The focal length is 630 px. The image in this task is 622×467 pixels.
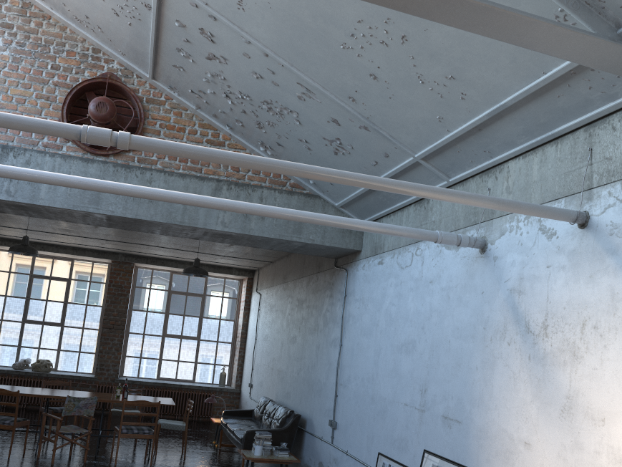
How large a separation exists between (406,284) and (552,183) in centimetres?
259

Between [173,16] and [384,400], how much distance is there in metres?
4.68

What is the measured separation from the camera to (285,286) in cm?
1284

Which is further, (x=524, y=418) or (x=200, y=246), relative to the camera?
(x=200, y=246)

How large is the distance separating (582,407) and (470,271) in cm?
183

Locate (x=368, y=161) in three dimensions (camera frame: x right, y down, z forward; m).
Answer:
(0.62, -0.78, 6.89)

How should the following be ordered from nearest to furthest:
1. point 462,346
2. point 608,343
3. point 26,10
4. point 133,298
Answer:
point 608,343
point 462,346
point 26,10
point 133,298

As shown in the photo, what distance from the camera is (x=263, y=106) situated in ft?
23.1

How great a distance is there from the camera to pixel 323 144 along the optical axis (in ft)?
23.3

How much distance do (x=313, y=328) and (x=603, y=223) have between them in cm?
673

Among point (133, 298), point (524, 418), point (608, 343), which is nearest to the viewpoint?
point (608, 343)

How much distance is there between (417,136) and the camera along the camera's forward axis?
5865 millimetres

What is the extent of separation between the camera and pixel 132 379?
15694 mm

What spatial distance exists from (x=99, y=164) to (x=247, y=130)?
1.88 m

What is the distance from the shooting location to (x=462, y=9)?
334 cm

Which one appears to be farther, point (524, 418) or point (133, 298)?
point (133, 298)

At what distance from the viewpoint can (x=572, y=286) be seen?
4.35m

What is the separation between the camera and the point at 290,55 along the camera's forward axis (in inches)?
229

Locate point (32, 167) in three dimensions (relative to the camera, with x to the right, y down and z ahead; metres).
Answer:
(-3.37, -0.79, 7.64)

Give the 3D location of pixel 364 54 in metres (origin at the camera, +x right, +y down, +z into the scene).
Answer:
(0.43, -1.45, 5.17)

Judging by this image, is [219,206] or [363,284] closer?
[219,206]

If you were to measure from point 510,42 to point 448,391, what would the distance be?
3.33 meters

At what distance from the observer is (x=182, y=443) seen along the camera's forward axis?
36.5ft
